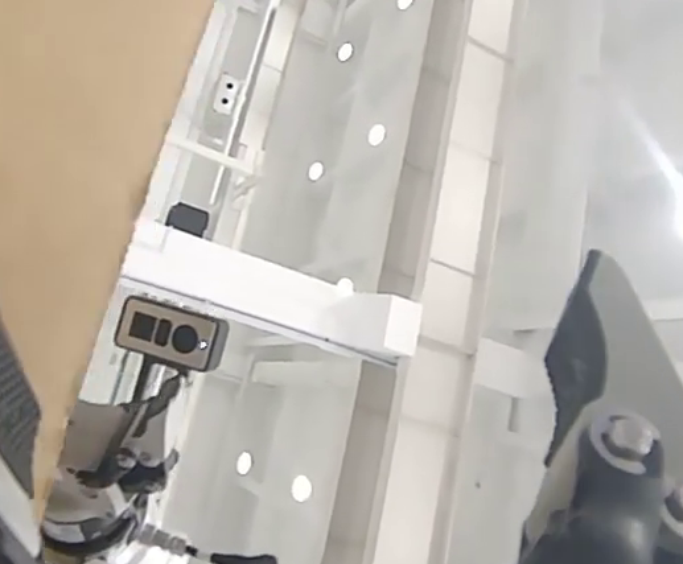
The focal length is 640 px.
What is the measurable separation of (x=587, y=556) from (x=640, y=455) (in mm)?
19

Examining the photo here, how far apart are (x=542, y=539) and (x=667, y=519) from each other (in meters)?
0.02

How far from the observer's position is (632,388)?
9.9 cm

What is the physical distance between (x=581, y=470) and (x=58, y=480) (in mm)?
306

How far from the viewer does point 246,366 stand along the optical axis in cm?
714.8

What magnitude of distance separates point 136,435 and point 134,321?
0.10 metres

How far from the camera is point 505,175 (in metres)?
6.08

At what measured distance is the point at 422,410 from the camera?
5.82 metres

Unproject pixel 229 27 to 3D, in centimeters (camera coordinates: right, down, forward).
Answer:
(-124.0, -287.1, 681.0)

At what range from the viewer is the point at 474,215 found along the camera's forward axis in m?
5.96

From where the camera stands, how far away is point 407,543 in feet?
18.82

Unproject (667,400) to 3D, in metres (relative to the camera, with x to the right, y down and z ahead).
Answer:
(0.047, 0.017, 0.098)

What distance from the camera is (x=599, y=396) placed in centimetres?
10.3

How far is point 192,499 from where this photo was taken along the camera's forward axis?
6885 millimetres

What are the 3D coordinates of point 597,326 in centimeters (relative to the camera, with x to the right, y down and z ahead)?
(4.3, 0.7, 11.1)

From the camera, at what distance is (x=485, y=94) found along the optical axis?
19.643 ft
